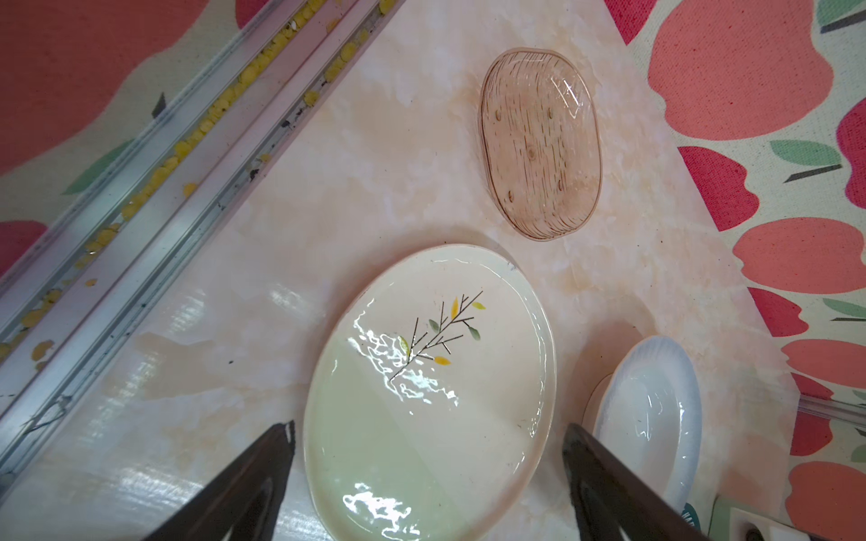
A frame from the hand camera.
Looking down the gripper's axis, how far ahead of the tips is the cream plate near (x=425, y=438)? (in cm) 8.2 cm
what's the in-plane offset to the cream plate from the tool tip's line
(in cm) left: 0.1 cm, down: 11.7 cm
